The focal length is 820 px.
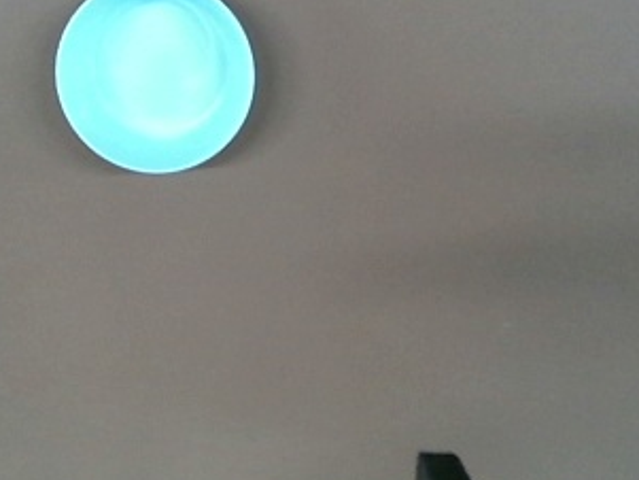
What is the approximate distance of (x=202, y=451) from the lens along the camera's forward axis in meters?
0.619

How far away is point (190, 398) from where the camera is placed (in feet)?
1.981

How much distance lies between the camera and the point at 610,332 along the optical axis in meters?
0.616

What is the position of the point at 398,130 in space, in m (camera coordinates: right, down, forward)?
(0.051, -0.074, 0.552)

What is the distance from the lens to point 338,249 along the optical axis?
576 millimetres

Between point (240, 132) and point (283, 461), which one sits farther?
point (283, 461)

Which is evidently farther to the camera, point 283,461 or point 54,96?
point 283,461

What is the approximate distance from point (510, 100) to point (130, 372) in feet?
1.067

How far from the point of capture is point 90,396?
0.596 metres

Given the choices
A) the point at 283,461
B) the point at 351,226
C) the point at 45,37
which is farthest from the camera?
the point at 283,461

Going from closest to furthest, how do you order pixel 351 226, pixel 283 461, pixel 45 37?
pixel 45 37 → pixel 351 226 → pixel 283 461

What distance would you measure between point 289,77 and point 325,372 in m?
0.215

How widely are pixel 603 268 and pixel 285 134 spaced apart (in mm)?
244

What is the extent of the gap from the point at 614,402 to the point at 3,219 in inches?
18.07

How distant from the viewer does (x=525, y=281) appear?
59.7 cm

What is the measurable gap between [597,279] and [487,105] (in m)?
0.151

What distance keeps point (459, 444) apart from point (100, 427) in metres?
0.266

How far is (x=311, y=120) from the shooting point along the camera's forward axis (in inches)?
21.43

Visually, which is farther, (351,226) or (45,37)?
(351,226)

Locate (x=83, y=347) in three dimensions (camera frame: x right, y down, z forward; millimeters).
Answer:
(-169, 76, 583)

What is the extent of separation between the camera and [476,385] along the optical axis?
621 mm

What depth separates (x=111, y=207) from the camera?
551 millimetres

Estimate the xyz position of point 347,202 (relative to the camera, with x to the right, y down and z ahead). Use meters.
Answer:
(0.018, -0.026, 0.565)
